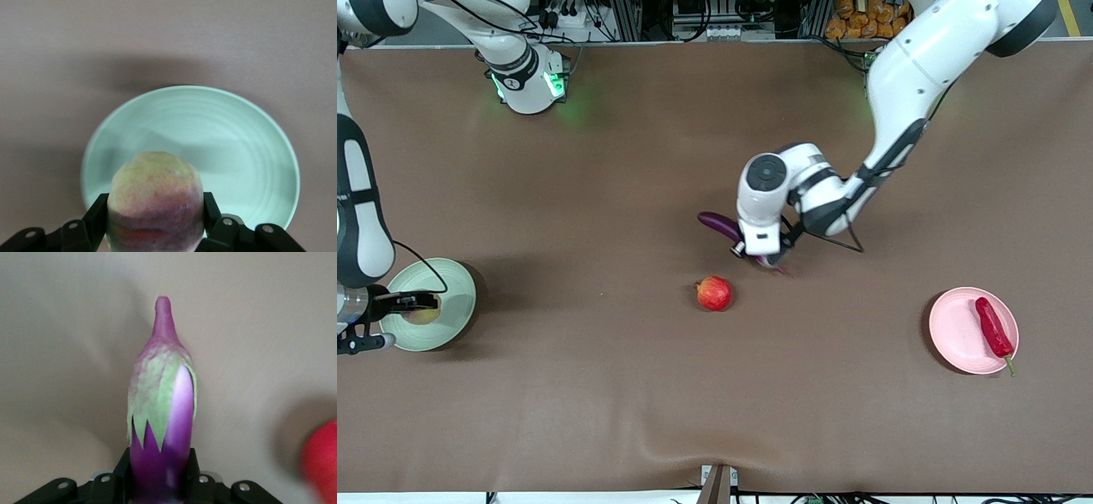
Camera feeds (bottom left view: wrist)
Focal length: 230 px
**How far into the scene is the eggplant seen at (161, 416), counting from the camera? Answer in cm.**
10.2 centimeters

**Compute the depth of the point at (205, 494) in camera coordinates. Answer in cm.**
10.0 centimeters

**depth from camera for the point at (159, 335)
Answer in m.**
0.112 meters

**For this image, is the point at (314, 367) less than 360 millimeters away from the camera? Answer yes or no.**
Yes

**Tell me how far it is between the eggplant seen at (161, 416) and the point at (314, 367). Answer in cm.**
13.1 centimeters

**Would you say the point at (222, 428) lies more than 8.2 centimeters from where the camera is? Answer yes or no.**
Yes

